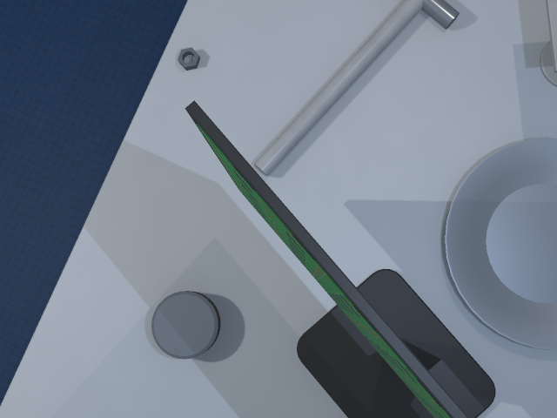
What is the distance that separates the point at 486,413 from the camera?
33.68 inches

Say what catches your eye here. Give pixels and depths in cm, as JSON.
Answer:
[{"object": "monitor", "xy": [345, 345], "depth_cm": 86.3}, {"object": "nut", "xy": [189, 52], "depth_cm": 91.8}]

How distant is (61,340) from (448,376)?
1.730 ft

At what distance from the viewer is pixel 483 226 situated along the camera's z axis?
2.879 ft

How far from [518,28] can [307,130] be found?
320 mm

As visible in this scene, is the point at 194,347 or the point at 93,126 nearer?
the point at 194,347

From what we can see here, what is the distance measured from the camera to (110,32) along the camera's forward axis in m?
1.634

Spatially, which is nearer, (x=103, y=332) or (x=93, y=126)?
(x=103, y=332)

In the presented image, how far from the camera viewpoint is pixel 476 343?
86.6cm

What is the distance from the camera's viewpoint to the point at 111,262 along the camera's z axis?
35.32 inches

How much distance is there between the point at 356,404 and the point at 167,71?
508 millimetres

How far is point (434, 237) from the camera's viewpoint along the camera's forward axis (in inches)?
34.81

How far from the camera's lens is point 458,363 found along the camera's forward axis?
0.854 m

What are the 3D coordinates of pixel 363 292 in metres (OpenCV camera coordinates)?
(0.110, 0.107, 0.870)

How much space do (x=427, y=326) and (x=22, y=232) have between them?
107.8cm

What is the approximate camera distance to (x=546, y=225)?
87.6cm

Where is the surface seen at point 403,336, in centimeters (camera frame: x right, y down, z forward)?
(16.0, 16.3, 86.1)

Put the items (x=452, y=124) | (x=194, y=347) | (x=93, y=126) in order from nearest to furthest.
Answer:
(x=194, y=347) → (x=452, y=124) → (x=93, y=126)
